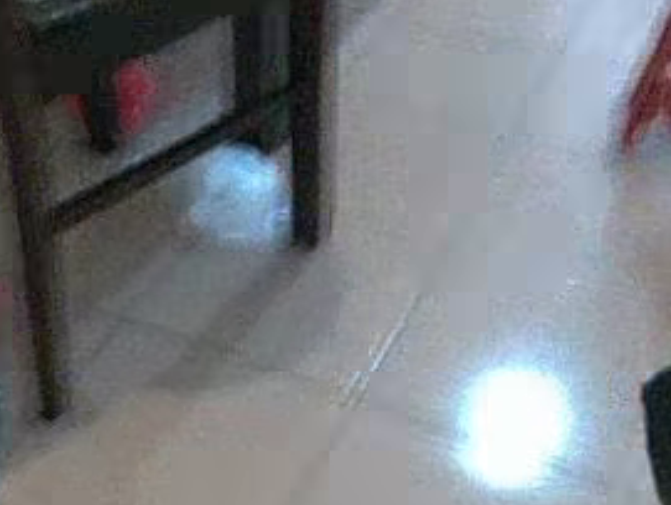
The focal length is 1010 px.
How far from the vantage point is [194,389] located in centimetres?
99.4

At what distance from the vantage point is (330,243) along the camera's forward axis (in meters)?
1.172

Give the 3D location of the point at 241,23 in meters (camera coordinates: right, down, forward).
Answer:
(-0.111, -0.263, 1.175)

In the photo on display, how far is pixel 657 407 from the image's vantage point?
103 mm

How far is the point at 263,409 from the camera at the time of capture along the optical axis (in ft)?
3.201

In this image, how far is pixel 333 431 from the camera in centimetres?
95.6

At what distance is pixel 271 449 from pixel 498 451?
21.3 centimetres

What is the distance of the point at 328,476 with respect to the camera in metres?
0.917

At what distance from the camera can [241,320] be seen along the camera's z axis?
107.1 centimetres

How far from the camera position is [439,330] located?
1063 millimetres

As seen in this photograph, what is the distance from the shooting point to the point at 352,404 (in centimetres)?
98.4

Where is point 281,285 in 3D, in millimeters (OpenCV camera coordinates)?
(-62, 38, 1115)

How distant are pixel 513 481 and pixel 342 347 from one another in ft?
0.743

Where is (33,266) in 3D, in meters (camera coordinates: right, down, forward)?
(-0.263, 0.012, 0.853)
